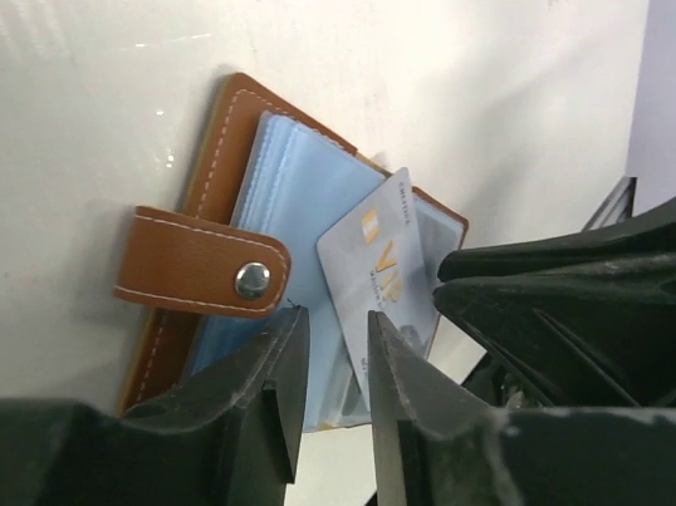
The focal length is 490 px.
### Find the depth of the surface at x=331, y=470. Roughly is fine.
208 millimetres

### Identify the one closer to the camera: the surface at x=383, y=143 or the surface at x=419, y=485.
the surface at x=419, y=485

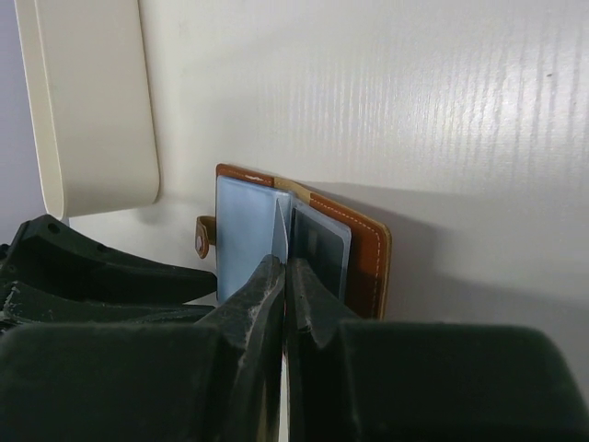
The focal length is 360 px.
### Find the depth of the surface at x=236, y=56. Roughly is fine.
217 millimetres

### Identify the one closer to the camera: the surface at x=558, y=57 or the surface at x=391, y=26.
the surface at x=558, y=57

